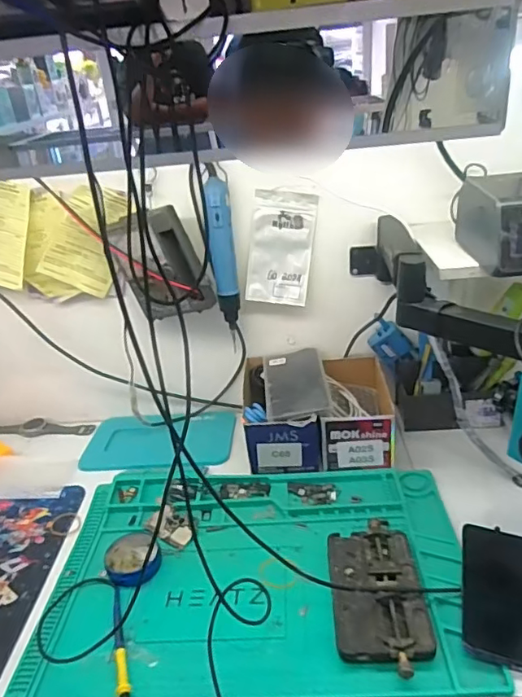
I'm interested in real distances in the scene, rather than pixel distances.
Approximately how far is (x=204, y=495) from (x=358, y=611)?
0.253m

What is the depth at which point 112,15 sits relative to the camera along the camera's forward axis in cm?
39.5

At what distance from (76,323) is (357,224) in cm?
43.9

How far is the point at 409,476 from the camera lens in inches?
27.49

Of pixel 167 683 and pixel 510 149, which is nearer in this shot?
pixel 167 683

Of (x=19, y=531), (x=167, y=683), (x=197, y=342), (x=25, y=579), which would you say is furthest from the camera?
(x=197, y=342)

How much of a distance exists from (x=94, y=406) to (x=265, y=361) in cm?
33.7

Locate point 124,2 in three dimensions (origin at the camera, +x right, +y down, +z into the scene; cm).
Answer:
(-9.9, -25.1, 39.1)

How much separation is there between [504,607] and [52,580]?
18.59 inches

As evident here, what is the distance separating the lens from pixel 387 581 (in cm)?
54.3

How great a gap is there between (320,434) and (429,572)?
207 mm

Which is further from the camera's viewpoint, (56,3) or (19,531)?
(19,531)

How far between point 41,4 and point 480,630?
0.612m

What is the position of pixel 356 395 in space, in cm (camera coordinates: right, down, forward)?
(14.9, 7.3, 83.7)

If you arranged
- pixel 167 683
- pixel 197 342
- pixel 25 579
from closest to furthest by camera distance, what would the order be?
1. pixel 167 683
2. pixel 25 579
3. pixel 197 342

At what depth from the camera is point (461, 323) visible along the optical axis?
0.559m

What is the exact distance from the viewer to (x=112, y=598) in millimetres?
577

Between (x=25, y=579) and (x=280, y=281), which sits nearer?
(x=25, y=579)

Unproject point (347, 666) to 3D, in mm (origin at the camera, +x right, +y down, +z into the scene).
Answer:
(78, 287, 486)

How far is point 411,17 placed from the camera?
407mm

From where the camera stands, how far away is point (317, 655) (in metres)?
0.501

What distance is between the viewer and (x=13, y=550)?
641mm

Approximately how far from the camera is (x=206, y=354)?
0.857 metres
